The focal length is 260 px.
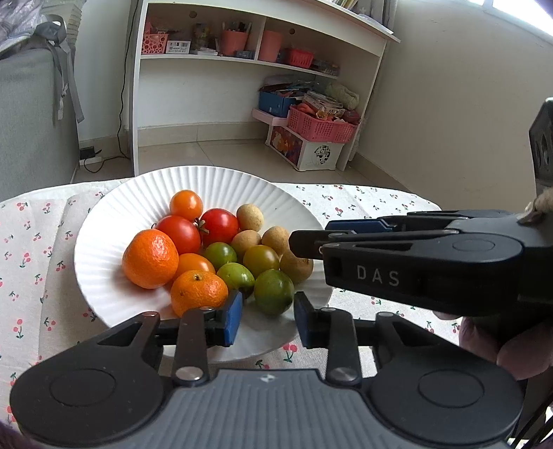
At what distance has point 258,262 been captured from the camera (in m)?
0.195

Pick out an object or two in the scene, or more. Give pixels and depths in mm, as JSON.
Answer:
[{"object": "white ribbed plate", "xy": [99, 243], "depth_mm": 171}]

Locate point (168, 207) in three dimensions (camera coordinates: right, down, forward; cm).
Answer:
(-10.5, -1.8, 24.2)

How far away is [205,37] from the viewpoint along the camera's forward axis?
0.833m

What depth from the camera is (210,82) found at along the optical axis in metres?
1.074

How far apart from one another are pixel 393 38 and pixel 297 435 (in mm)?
1230

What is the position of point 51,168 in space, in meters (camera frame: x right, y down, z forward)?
(-0.577, -0.156, 0.480)

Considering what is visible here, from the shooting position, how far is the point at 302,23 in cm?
69.0

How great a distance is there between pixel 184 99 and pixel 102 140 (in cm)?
41.9

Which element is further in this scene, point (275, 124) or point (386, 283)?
point (275, 124)

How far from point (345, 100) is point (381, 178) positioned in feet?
1.349

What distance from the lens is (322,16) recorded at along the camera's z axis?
697 mm

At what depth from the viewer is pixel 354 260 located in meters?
0.103

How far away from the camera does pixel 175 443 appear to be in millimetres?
34

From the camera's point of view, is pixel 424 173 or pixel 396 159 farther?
pixel 396 159

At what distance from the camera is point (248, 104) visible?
1248mm

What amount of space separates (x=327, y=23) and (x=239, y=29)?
1.265 ft

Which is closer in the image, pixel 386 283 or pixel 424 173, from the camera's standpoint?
pixel 386 283
